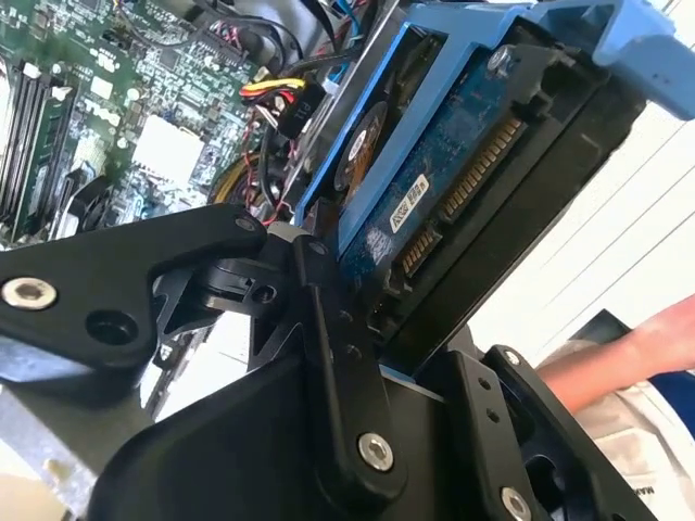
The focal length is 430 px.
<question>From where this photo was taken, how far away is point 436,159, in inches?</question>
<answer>about 4.2 inches</answer>
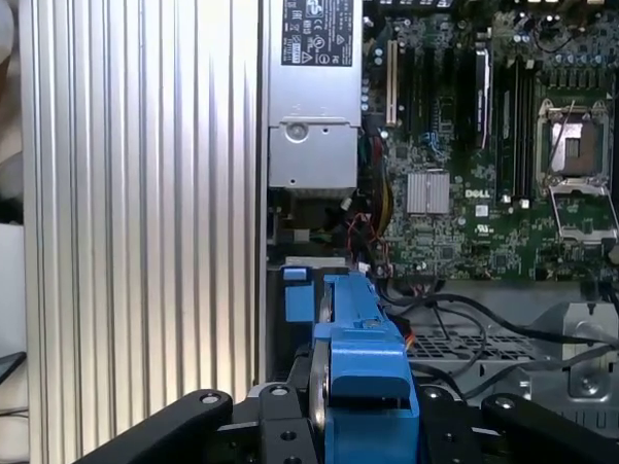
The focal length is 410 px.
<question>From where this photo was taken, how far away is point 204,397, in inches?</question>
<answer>about 4.4 inches</answer>
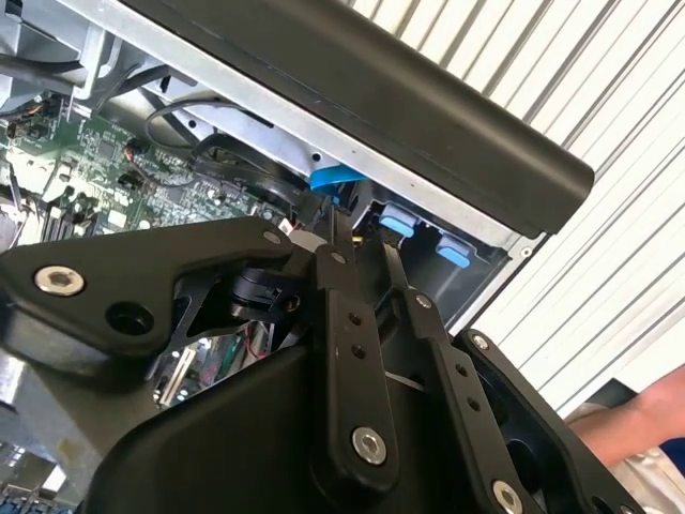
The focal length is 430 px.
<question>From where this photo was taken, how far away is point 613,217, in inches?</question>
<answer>about 14.0 inches</answer>
